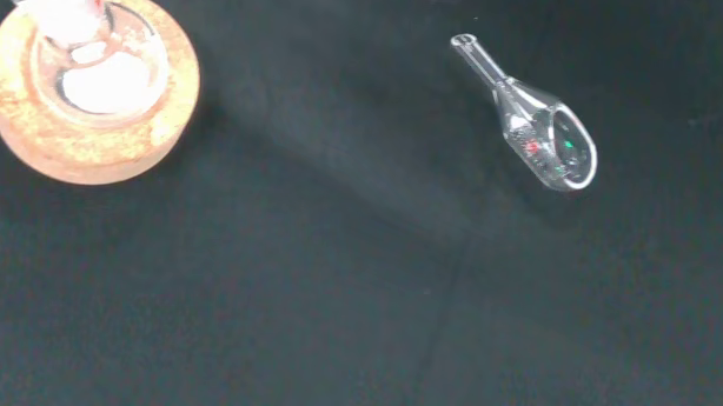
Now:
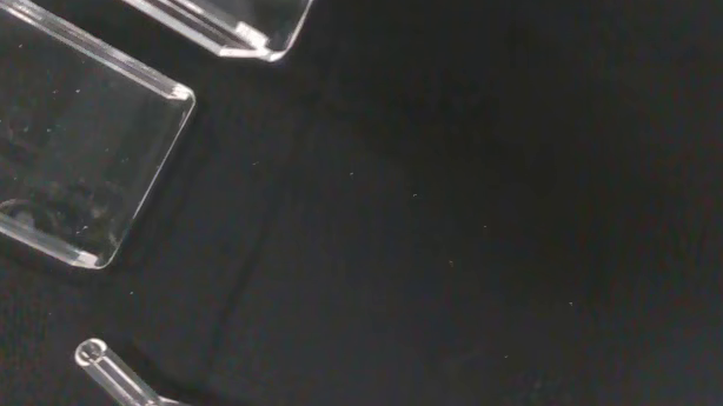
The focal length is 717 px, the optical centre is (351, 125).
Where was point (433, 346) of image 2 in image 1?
[685, 99]
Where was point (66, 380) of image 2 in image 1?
[447, 58]
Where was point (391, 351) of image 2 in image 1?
[655, 95]
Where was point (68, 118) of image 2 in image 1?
out of view
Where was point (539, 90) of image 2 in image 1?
out of view
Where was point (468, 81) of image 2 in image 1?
out of view
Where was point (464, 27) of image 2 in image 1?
out of view
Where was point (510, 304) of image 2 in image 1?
out of view
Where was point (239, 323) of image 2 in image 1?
[549, 50]
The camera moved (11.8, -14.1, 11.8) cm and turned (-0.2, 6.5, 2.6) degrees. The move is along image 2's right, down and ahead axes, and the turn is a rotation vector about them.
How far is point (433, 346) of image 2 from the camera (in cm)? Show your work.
Same point in image 1: (685, 99)
Lens distortion: small
Without the rotation = (685, 99) rotated by (0.2, -6.5, -2.6) degrees = (589, 85)
Shift in y = 85 − 346 = -261 px
Pixels from centre = 85 − 125 = -40 px
Depth = (focal length × move down − pixels from centre × move ahead) / shift = (717 × (-14.1) − (-40) × 11.8) / (-261) = (-10109.7 − (-472)) / (-261) = -9637.7 / (-261) = 36.9 cm
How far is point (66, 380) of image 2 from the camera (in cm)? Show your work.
Same point in image 1: (447, 58)
Lens distortion: small
Without the rotation = (447, 58) rotated by (0.2, -6.5, -2.6) degrees = (362, 54)
Shift in y = 54 − 380 = -326 px
Pixels from centre = 54 − 125 = -71 px
Depth = (focal length × move down − pixels from centre × move ahead) / shift = (717 × (-14.1) − (-71) × 11.8) / (-326) = (-10109.7 − (-837.8)) / (-326) = -9271.9 / (-326) = 28.4 cm
